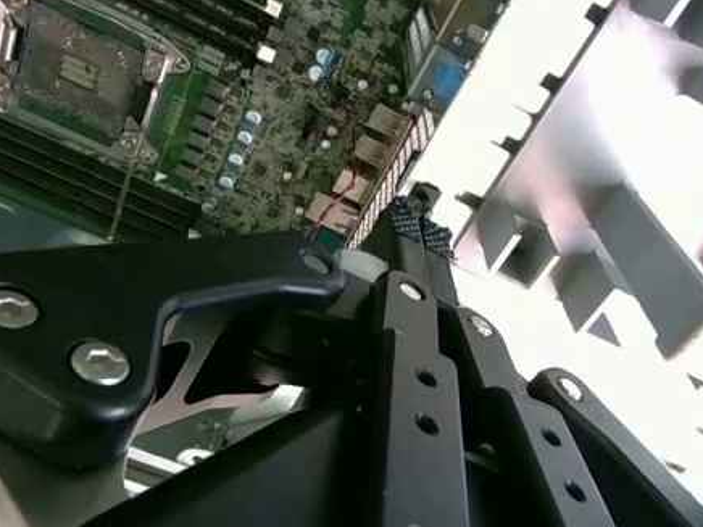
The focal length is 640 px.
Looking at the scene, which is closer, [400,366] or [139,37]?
[400,366]

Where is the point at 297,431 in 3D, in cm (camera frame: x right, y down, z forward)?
(-0.7, 2.1, 8.1)

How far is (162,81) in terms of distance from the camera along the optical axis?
0.335 meters

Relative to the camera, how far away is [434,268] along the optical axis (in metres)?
0.142

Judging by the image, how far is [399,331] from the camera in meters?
0.104

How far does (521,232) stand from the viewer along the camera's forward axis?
1.248ft

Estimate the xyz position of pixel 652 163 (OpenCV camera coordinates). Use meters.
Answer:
(0.172, -0.057, 0.366)

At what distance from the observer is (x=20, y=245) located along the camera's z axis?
1.147ft

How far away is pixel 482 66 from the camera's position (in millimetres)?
184

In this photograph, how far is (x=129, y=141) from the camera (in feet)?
1.156

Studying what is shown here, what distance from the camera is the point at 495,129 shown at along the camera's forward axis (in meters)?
0.366

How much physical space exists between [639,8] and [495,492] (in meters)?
0.308

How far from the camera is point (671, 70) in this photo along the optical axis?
34.1 cm

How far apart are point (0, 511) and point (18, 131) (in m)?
0.336

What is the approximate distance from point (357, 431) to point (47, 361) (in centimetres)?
3.9

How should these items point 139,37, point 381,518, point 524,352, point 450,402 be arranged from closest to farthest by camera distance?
point 381,518 < point 450,402 < point 139,37 < point 524,352

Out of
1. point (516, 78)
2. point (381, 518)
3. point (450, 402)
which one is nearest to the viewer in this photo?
point (381, 518)

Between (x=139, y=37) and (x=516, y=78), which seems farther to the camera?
(x=516, y=78)

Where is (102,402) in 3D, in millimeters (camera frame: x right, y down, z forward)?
(-27, 15, 68)

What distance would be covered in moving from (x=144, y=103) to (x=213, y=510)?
0.315 m

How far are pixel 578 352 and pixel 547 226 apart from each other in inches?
4.19

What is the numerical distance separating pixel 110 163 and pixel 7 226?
2.66 inches

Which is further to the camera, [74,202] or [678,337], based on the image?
[74,202]
